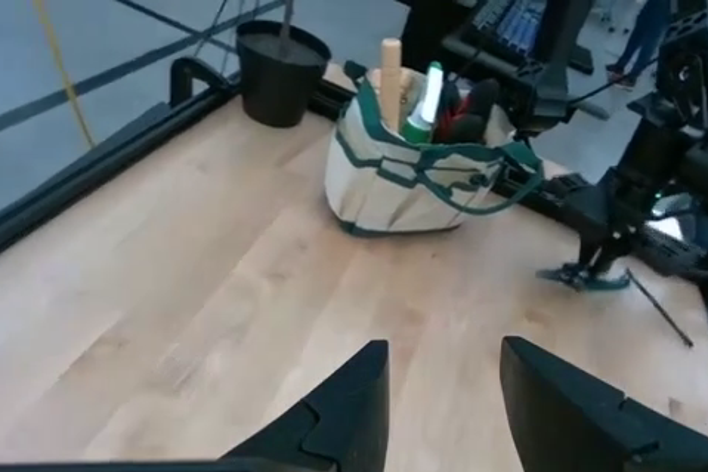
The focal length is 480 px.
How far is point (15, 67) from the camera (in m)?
1.902
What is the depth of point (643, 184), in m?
0.486
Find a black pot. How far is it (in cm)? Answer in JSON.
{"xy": [280, 76], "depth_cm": 57.6}
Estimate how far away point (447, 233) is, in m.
0.596
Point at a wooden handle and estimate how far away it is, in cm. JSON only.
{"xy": [390, 49], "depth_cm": 40.9}
